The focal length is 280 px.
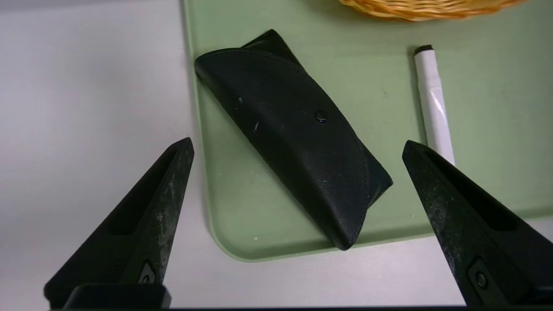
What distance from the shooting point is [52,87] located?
0.744 feet

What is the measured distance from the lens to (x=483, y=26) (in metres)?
0.253

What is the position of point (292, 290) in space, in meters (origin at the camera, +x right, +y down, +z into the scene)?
(0.014, 0.113, 0.235)

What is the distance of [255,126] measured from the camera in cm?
20.0

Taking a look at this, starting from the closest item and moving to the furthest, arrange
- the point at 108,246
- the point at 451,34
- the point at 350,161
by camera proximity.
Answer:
1. the point at 108,246
2. the point at 350,161
3. the point at 451,34

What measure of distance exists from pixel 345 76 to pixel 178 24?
14.7cm

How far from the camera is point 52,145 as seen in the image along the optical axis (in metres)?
0.226

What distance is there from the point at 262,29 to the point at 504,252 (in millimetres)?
225

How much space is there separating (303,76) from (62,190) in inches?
8.29

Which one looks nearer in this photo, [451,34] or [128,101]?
[128,101]

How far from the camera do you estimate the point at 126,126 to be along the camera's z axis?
23.0 centimetres

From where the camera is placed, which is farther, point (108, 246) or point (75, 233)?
point (75, 233)

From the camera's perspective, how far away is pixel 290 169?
0.666 feet

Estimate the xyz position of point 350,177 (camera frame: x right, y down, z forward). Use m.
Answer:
(0.054, 0.016, 0.206)

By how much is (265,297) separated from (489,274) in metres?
0.193

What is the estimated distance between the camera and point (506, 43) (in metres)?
0.254

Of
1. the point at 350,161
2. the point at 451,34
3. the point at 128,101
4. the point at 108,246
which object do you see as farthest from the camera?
the point at 451,34

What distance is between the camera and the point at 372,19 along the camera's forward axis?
0.246 meters

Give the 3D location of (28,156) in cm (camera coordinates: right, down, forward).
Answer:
(-19.9, 0.1, 22.4)

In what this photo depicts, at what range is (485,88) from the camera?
251mm

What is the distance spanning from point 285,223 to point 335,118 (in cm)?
9.5

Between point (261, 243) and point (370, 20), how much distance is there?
21.2 centimetres
